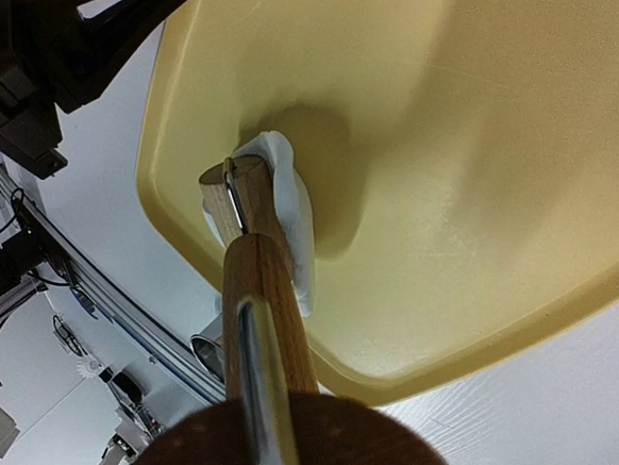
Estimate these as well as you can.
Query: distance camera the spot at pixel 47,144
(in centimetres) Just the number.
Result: 11.6
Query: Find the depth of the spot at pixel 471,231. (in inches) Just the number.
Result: 5.3
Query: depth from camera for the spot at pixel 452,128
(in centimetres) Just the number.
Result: 11.9
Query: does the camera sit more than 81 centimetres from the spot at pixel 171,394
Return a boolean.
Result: false
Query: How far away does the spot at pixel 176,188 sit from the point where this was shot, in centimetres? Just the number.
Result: 22.5
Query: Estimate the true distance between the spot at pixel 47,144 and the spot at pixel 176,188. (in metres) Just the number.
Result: 0.111
